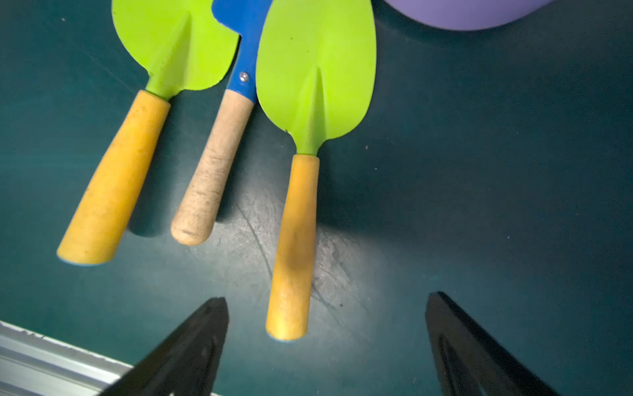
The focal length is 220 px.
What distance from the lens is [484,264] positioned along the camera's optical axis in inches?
6.17

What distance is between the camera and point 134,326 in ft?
0.55

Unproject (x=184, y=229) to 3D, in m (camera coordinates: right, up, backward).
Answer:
(-0.079, -0.022, -0.133)

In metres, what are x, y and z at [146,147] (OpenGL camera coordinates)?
(-0.107, 0.025, -0.140)

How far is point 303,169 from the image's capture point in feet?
0.44

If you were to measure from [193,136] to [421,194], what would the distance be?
16.0 centimetres

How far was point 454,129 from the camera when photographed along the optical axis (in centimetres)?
14.7

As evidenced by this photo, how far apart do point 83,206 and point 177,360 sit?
0.397ft

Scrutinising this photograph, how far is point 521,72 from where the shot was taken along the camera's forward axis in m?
0.14

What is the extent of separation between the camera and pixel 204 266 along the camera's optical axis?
6.34 inches

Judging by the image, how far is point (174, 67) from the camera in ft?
0.46

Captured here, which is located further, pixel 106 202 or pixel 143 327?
pixel 143 327

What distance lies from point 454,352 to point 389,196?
0.09 meters

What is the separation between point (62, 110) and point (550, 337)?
37.7 cm

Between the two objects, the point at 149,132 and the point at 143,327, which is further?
the point at 143,327

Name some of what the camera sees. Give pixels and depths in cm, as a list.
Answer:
- green shovel (310, 137): 14.1 cm

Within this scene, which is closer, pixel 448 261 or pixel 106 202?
pixel 106 202

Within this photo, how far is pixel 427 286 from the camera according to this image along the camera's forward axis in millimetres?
159
